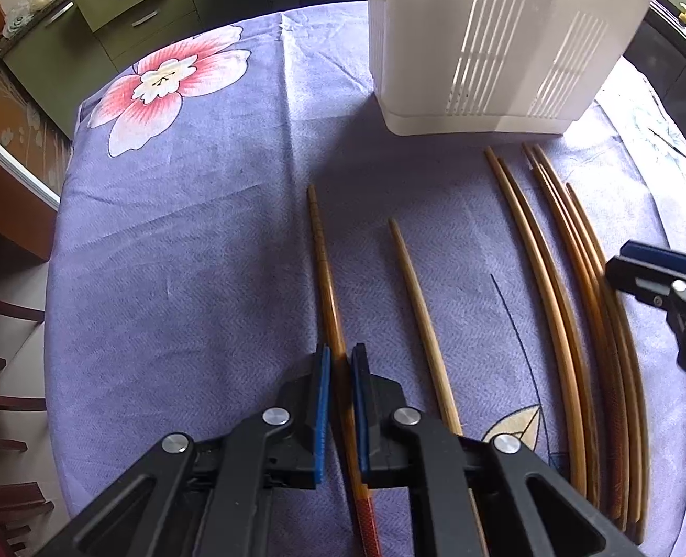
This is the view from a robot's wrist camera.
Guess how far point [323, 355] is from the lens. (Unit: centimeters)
Approximately 11.4 cm.

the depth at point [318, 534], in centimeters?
Approximately 10.5 cm.

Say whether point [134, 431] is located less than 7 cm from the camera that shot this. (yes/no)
no

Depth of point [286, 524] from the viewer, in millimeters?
That's 107 mm.

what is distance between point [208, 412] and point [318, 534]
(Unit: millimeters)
About 72 mm apart.

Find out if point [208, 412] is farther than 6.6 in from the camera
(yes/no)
no

